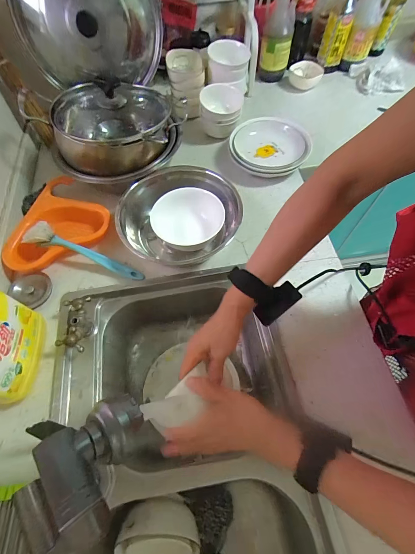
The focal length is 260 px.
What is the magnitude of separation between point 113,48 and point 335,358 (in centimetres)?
83.2

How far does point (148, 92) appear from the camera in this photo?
2.068 feet

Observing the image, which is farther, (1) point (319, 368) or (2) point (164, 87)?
(2) point (164, 87)

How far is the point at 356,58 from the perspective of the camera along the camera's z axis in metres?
0.855

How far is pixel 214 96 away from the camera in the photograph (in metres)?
0.735

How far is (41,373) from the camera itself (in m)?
0.454

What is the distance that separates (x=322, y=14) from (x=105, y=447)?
1222mm

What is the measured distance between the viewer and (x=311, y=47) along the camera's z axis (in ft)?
3.052

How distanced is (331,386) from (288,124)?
2.104 feet

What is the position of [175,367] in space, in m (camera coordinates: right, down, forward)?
(-0.071, 0.200, 0.567)

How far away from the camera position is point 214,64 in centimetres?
67.7

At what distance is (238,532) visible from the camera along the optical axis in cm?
47.8

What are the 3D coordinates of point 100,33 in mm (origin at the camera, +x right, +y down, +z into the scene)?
(-235, -530, 597)

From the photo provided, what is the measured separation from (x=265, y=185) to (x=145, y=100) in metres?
0.336

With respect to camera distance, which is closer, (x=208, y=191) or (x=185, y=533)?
(x=185, y=533)

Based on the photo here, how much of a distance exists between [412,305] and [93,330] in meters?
0.546

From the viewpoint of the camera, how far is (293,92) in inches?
33.40

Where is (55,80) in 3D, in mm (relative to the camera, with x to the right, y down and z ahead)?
(-364, -466, 645)

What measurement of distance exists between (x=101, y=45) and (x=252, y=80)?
43.5cm

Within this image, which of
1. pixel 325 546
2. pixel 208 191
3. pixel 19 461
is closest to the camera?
pixel 325 546

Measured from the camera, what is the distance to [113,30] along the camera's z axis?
61.7 cm

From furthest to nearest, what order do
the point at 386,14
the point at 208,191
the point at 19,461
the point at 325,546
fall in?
the point at 386,14 > the point at 208,191 > the point at 19,461 > the point at 325,546

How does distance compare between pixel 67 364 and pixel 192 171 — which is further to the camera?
pixel 192 171
